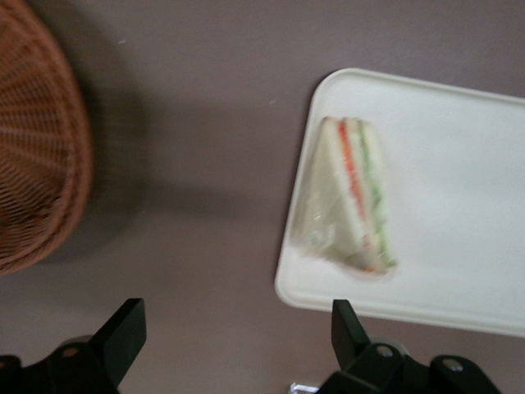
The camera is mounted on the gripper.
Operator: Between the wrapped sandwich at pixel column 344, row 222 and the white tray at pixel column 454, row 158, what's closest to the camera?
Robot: In the comparison between the wrapped sandwich at pixel column 344, row 222 and the white tray at pixel column 454, row 158, the closer to the camera is the wrapped sandwich.
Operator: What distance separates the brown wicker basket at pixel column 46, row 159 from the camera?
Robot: The brown wicker basket at pixel column 46, row 159 has a depth from the camera of 314 mm.
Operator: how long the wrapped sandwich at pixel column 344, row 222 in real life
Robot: End to end, the wrapped sandwich at pixel column 344, row 222 spans about 142 mm.
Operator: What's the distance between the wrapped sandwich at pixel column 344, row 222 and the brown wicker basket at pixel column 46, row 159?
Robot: The wrapped sandwich at pixel column 344, row 222 and the brown wicker basket at pixel column 46, row 159 are 294 mm apart.
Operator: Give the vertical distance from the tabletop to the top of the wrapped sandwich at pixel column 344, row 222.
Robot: Measured up from the tabletop, the highest point of the wrapped sandwich at pixel column 344, row 222 is at 104 mm.
